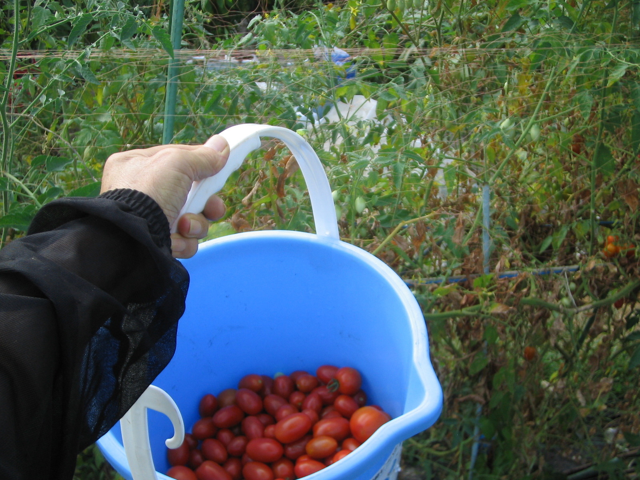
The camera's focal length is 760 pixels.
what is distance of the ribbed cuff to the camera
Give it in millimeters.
727 millimetres
